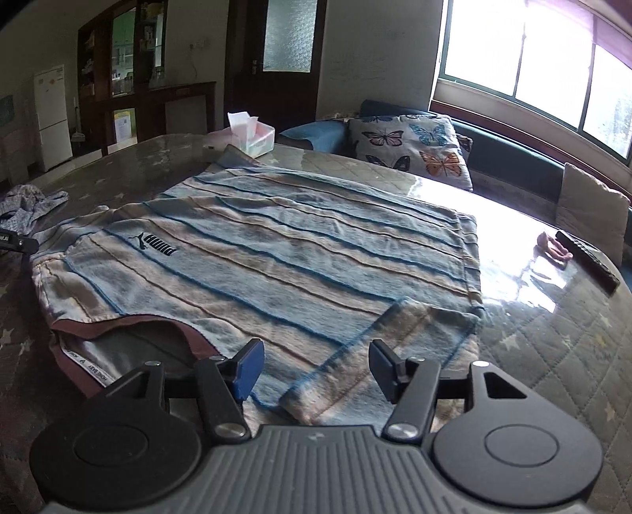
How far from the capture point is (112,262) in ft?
0.785

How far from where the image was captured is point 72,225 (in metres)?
0.273

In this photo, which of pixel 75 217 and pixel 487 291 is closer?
pixel 487 291

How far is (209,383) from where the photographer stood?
3.09 inches

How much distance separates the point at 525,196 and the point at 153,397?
196.7 cm

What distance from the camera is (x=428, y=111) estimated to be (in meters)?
1.602

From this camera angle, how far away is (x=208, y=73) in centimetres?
198.8

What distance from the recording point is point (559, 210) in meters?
1.304

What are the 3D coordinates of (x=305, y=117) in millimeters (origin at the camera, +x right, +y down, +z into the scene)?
(-88, -1222, 2066)

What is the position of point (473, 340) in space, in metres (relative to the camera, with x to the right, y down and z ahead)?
(0.118, 0.050, 0.195)

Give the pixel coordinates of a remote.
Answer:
[588, 261]

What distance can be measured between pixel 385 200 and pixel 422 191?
0.115 m

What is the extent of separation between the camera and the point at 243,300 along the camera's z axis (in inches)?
8.88

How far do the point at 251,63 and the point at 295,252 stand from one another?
2592mm

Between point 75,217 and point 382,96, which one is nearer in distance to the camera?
point 75,217

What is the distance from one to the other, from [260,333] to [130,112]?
4.682 m

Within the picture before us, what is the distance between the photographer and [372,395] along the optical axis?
167 millimetres

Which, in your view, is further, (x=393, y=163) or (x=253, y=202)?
(x=393, y=163)
